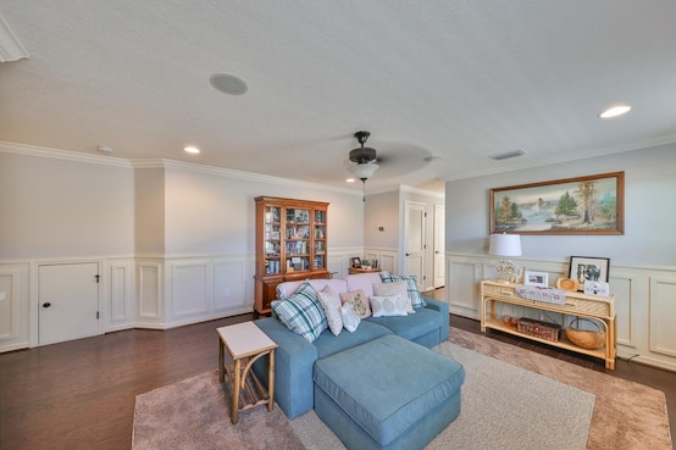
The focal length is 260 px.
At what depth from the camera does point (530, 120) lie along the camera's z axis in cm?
233

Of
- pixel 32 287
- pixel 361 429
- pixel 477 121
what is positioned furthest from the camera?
pixel 32 287

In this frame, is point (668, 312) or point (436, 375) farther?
point (668, 312)

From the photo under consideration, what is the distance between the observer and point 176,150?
10.4ft

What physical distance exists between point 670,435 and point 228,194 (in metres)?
5.10

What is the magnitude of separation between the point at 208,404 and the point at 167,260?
2319 mm

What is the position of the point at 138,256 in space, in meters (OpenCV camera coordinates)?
(-2.88, 0.47, 3.66)

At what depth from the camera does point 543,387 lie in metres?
2.32

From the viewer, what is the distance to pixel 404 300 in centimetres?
306

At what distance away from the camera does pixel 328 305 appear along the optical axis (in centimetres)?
247

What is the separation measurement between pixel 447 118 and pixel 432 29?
1101 mm

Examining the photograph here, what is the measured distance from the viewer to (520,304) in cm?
330

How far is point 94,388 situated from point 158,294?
151cm

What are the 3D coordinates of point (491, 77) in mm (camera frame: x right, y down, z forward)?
(971, -935, 1695)

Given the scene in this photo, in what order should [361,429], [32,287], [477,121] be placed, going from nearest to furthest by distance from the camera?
[361,429] → [477,121] → [32,287]

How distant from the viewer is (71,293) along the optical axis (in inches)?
127

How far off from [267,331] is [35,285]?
307 centimetres

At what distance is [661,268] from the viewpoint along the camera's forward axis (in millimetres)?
2726

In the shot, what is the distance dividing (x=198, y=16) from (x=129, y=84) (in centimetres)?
94

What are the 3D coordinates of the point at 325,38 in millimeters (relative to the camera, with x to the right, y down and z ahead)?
(-69, -955, 1356)

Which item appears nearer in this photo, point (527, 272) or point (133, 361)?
point (133, 361)

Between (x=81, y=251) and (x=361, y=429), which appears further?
(x=81, y=251)

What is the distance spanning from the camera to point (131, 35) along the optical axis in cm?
132
